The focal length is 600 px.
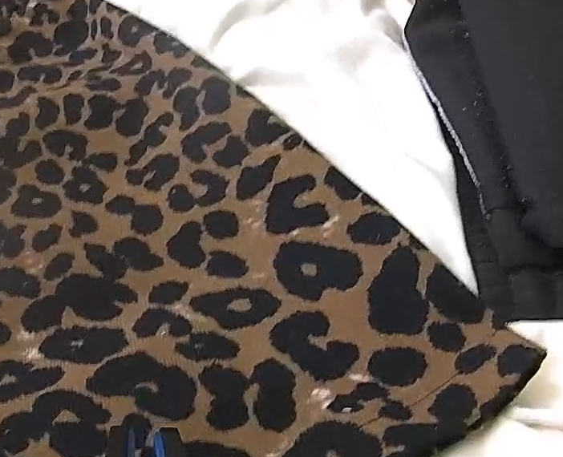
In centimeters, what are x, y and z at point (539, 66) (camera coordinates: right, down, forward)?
(12.9, -8.0, 26.6)

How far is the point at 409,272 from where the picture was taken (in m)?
0.21

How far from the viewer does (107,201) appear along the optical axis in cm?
25.4

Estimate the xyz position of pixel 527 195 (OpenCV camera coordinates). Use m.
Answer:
(0.099, -0.015, 0.225)

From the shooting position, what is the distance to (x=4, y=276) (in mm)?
218

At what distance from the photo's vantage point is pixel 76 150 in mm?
272

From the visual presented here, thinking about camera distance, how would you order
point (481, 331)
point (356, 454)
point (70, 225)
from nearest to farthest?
point (356, 454)
point (481, 331)
point (70, 225)

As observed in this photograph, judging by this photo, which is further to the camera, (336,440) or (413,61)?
(413,61)

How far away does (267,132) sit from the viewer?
10.21 inches

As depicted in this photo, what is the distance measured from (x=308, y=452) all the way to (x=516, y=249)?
0.381 feet

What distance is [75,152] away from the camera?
0.27 meters

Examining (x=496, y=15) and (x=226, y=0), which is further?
(x=226, y=0)

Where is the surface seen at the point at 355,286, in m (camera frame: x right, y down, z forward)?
(0.027, 0.021, 0.215)

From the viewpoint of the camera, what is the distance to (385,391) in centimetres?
18.8

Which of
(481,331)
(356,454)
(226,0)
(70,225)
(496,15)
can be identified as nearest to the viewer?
(356,454)

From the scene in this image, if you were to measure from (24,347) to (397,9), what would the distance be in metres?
0.30

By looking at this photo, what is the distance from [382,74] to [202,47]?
104 mm

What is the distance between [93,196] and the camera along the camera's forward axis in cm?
25.6

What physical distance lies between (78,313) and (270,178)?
96 mm

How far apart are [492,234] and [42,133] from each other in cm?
21.0

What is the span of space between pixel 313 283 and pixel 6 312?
0.12 meters

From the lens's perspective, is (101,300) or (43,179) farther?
(43,179)

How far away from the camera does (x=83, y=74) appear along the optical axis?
318mm
